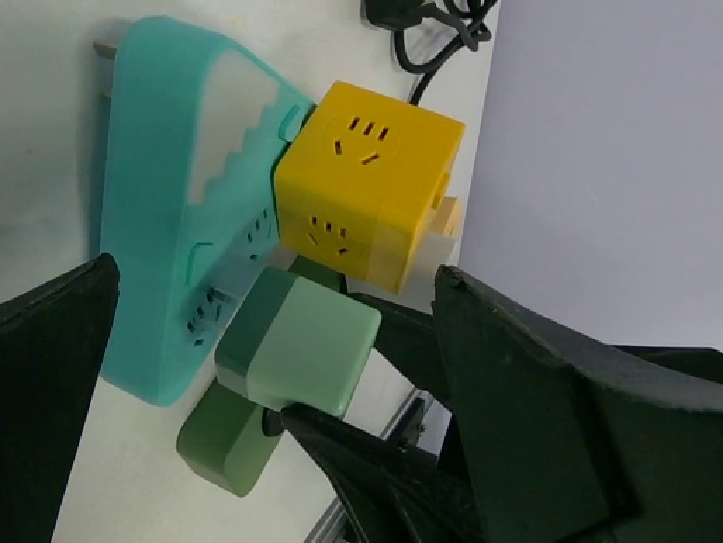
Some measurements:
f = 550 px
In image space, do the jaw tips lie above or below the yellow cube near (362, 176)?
Below.
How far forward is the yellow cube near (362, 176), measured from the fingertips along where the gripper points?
Around 2.4 in.
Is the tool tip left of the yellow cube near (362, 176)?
Yep.
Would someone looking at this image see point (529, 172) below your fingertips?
Nope.
